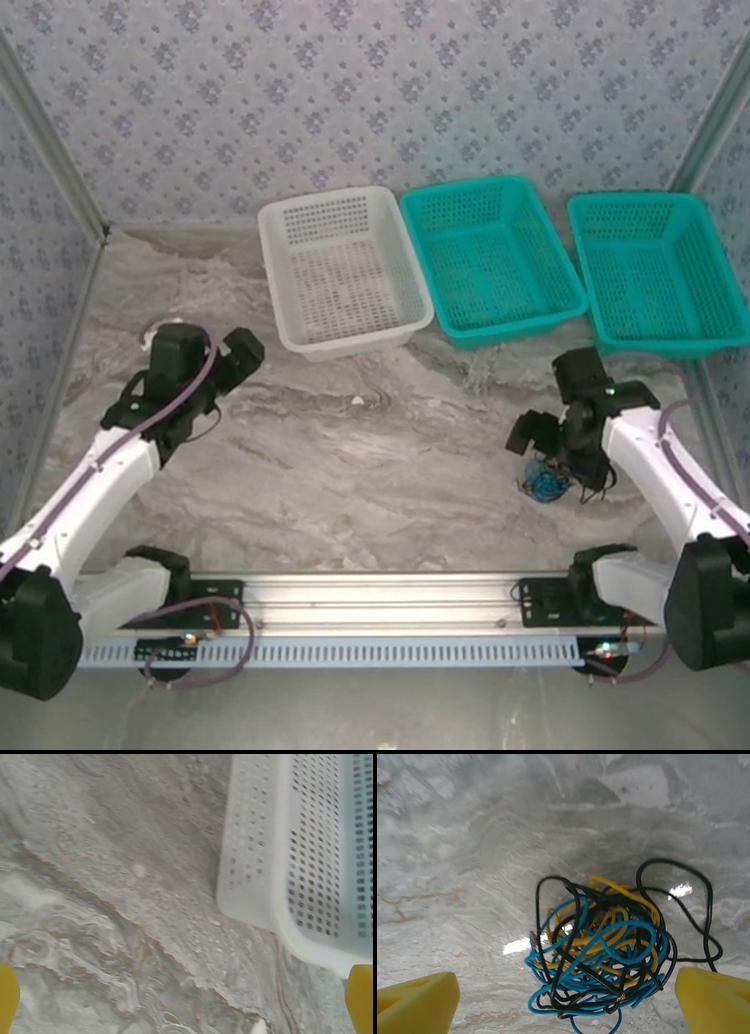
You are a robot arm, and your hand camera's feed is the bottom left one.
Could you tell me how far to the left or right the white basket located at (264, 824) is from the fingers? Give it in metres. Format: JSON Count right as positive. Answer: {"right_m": 0.056}
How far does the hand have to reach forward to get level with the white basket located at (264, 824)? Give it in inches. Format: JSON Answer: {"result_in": 5.4}
